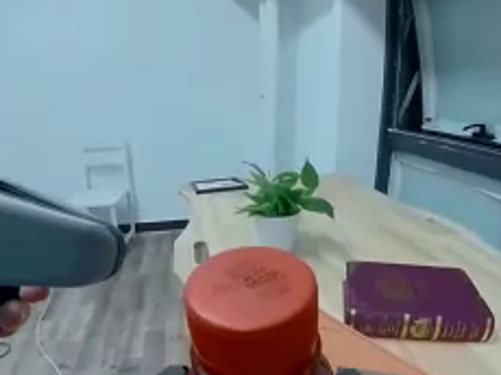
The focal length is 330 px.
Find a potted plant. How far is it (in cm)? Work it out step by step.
Position in the image: (279, 197)
Opposite edges: (240, 209), (329, 202)
Span in the image = √((329 − 240)² + (209 − 202)²) = 89 px
Actual span ≈ 19.0 cm
Distance = focal length × actual span / span in the image = 330 × 19.0 / 89 = 70.4 cm
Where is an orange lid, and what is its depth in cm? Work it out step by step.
Position in the image: (253, 299)
Opposite edges: (189, 328), (317, 312)
Span in the image = √((317 − 189)² + (328 − 312)²) = 129 px
Actual span ≈ 3.3 cm
Distance = focal length × actual span / span in the image = 330 × 3.3 / 129 = 8.4 cm
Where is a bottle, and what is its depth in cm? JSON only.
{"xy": [260, 371], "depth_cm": 7.9}
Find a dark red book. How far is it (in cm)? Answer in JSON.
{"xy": [390, 299], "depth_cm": 47.6}
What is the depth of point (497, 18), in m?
1.016
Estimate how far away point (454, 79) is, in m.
1.353
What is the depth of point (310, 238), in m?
0.810
